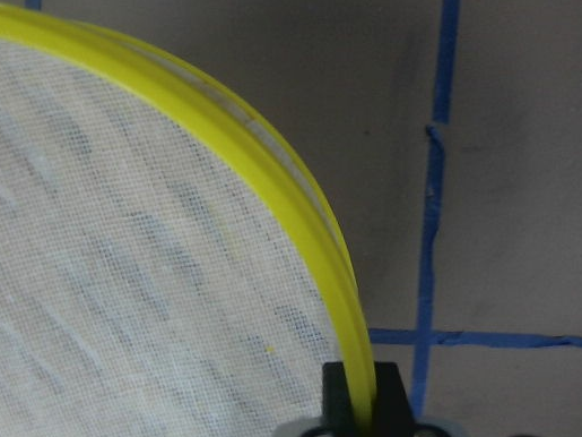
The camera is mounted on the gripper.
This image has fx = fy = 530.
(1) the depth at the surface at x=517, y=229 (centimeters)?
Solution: It's roughly 31.6 cm from the lens.
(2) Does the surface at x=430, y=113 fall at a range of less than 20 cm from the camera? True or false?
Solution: false
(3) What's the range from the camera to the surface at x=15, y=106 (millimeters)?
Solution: 156 mm from the camera.
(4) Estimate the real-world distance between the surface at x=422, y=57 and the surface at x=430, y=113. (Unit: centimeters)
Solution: It comes to 3.3 cm.
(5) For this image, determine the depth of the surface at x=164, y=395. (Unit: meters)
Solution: That's 0.182 m.
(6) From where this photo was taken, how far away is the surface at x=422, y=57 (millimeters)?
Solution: Roughly 301 mm from the viewpoint.
